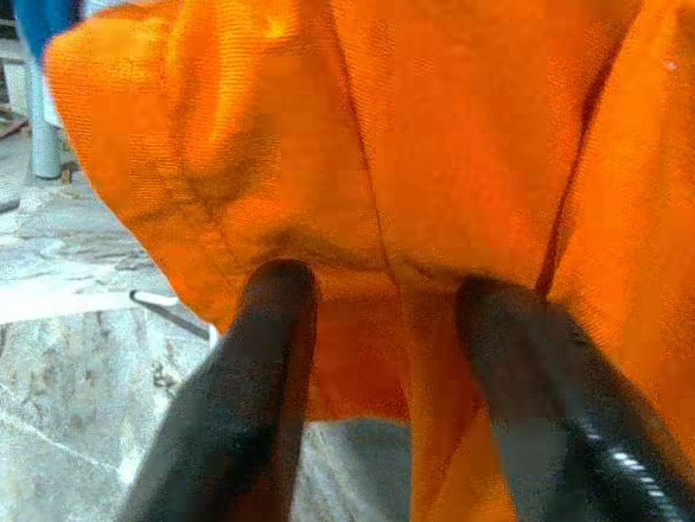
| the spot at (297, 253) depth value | 10.1 cm |
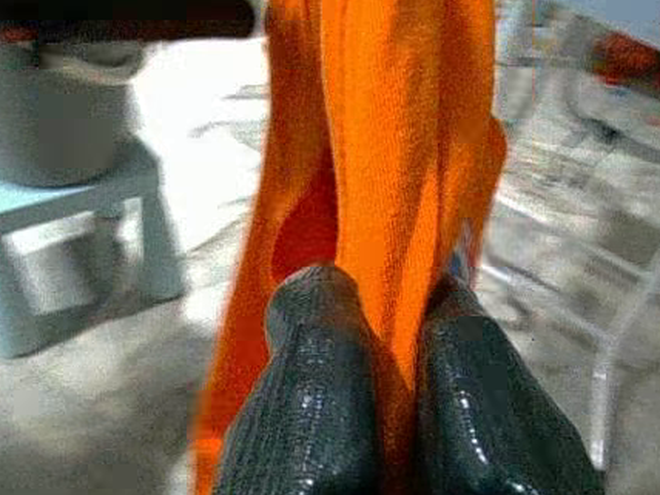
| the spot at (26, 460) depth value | 86.5 cm |
